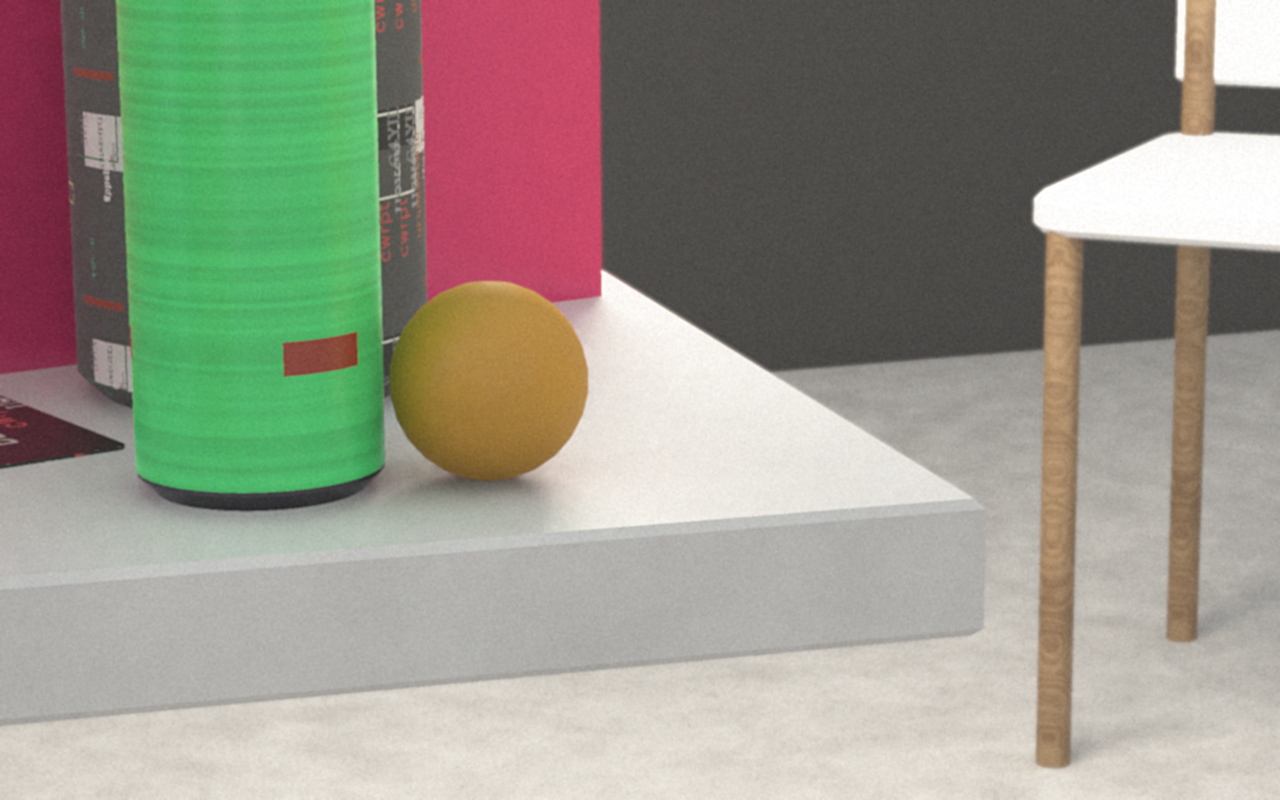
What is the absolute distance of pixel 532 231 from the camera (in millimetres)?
880

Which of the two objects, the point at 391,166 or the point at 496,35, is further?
the point at 496,35

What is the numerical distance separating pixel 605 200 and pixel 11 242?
313.5 centimetres

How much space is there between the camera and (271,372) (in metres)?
0.651

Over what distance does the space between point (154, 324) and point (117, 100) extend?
9.6cm

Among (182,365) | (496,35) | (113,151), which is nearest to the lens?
(182,365)

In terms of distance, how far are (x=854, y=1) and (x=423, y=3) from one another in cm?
317.4

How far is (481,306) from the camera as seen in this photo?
0.669 m

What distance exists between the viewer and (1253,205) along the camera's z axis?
239.9 cm

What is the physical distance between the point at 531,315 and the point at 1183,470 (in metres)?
2.233

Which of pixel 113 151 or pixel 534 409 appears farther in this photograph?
pixel 113 151

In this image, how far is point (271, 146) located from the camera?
2.105 feet

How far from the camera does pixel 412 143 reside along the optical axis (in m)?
0.759

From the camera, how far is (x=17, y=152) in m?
0.790

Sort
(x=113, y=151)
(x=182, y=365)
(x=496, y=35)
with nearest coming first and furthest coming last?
(x=182, y=365) < (x=113, y=151) < (x=496, y=35)

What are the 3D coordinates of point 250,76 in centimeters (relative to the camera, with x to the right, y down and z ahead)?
(-7.8, -6.5, 63.8)

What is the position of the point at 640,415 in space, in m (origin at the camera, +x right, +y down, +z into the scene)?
(0.000, 0.004, 0.748)

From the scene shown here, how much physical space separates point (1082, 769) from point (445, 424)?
6.347ft

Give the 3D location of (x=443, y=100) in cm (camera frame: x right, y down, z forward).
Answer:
(-5.3, -8.1, 85.7)

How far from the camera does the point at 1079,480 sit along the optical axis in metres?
3.475

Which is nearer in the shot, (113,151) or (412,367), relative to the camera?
(412,367)

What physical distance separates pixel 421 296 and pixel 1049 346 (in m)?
1.741

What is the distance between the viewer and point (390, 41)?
745 millimetres
